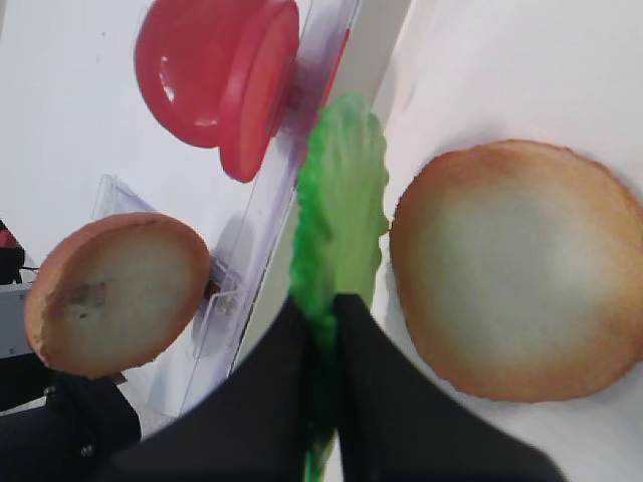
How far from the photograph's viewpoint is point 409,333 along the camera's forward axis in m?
0.218

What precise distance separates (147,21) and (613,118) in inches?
7.18

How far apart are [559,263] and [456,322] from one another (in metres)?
0.043

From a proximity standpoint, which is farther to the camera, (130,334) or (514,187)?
(130,334)

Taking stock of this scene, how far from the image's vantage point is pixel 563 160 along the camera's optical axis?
16.5 cm

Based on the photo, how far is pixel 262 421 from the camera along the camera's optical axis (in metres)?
0.066

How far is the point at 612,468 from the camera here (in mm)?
171

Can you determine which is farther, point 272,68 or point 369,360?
point 272,68

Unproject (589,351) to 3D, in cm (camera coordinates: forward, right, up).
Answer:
(15.9, 8.5, -4.1)

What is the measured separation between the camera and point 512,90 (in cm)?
19.2

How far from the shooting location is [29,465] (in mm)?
333

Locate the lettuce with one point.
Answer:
(341, 201)

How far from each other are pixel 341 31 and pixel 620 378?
0.187 metres

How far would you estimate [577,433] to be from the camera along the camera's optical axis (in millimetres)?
178

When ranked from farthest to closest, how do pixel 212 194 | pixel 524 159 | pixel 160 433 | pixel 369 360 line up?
pixel 212 194, pixel 524 159, pixel 369 360, pixel 160 433

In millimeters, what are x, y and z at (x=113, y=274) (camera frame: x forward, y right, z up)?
(243, -104, -24)

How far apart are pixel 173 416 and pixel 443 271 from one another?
232 millimetres

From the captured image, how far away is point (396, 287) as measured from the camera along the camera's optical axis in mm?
222
